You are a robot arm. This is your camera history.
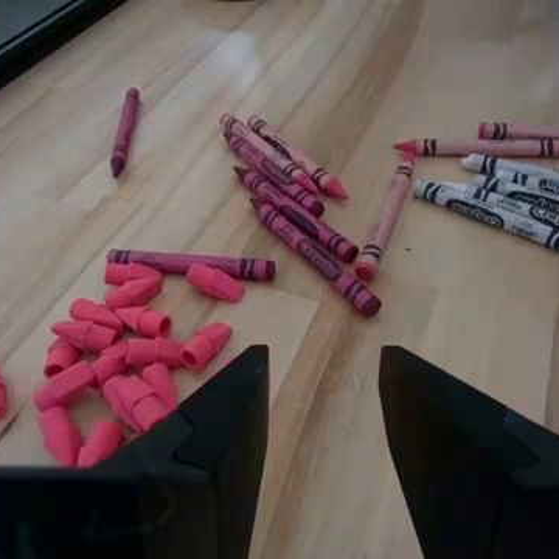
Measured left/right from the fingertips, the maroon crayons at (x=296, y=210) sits 0.4 cm left.
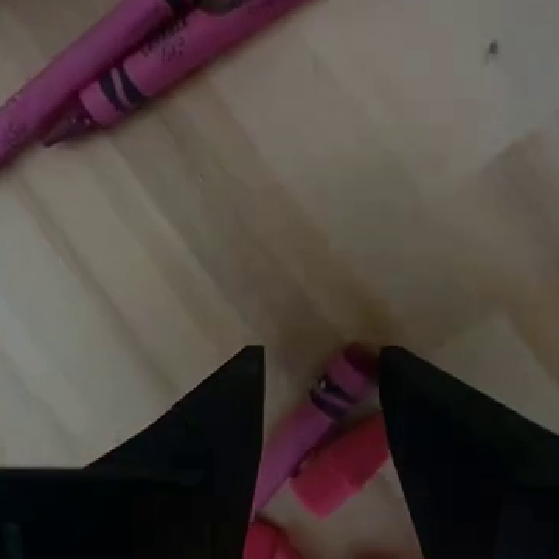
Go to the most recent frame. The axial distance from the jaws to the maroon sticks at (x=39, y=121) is 1.5 cm.
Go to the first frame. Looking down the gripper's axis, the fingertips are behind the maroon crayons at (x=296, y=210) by 14.7 cm.
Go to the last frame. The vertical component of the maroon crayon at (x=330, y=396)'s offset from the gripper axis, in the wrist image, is 0.2 cm down.
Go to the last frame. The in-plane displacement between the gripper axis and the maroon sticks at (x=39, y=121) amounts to 6.2 cm left and 5.1 cm up.
